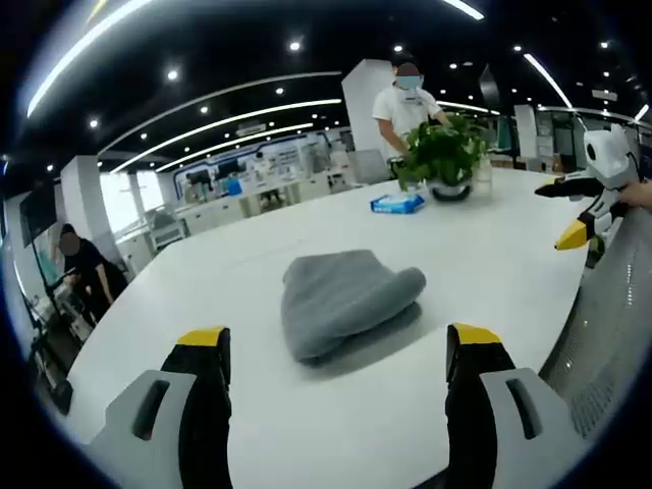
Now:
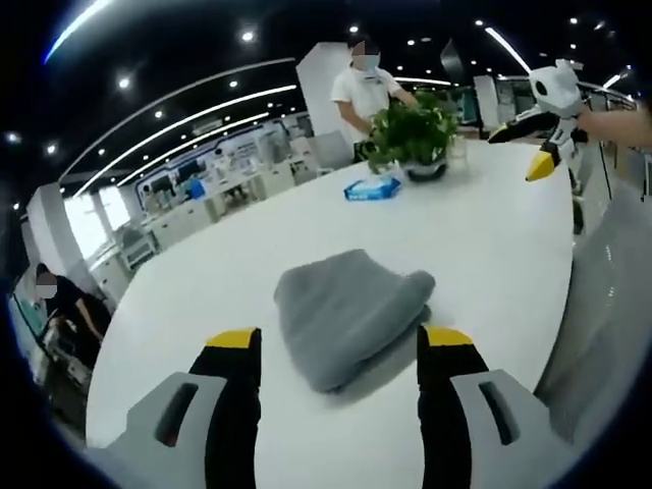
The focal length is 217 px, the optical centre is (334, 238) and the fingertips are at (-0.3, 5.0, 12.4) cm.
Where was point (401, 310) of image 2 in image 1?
[386, 300]
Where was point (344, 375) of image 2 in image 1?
[323, 348]
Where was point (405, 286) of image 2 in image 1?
[395, 280]
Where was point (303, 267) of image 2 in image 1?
[312, 256]
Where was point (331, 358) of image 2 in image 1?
[313, 331]
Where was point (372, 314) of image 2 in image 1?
[360, 298]
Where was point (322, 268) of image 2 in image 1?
[329, 259]
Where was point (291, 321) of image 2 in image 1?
[291, 299]
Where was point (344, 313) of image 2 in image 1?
[336, 296]
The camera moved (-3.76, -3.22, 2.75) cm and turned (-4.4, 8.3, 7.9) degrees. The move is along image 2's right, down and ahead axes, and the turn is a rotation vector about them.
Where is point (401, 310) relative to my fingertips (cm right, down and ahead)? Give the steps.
Match in image 1: (386, 300)
Lens distortion: small
With the camera's turn undone = (386, 300) rotated by (4.4, -8.3, -7.9) degrees = (360, 276)
Parallax in x = 360 - 401 = -41 px
Pixels from centre = 360 - 334 = 26 px
Depth = (focal length * move right - pixels from centre * move ahead) / parallax = (217 * (-3.76) - 26 * 2.75) / (-41) = (-815.92 - 71.5) / (-41) = -887.42 / (-41) = 21.6 cm
Right of the camera: about 7.2 cm
Down from the camera: about 7.9 cm
Offset = (right, down, depth) - fingertips = (7.2, 7.9, 21.6) - (-0.3, 5.0, 12.4) = (7.5, 2.9, 9.2) cm
Would the fingertips close on that exact spot? no
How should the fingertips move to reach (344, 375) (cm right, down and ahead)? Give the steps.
Match in image 1: (323, 348)
Lens distortion: too large to triangulate
Depth by eye: about 18.2 cm
Right of the camera: about 1.1 cm
Down from the camera: about 13.5 cm
Offset = (right, down, depth) - fingertips = (1.1, 13.5, 18.2) - (-0.3, 5.0, 12.4) = (1.4, 8.5, 5.8) cm
Would the fingertips close on that exact spot? no
